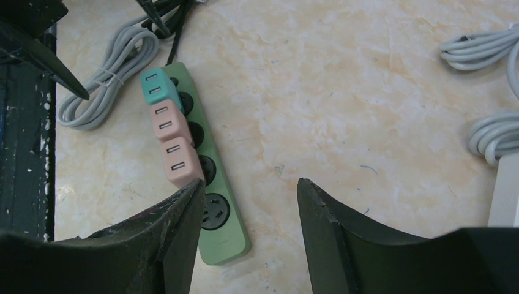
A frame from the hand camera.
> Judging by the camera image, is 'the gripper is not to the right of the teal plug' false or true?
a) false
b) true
a)
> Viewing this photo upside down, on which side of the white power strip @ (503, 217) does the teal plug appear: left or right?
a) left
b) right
b)
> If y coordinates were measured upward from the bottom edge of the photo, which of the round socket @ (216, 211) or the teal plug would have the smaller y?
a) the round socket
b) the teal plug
a)
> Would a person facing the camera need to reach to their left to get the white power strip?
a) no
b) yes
b)
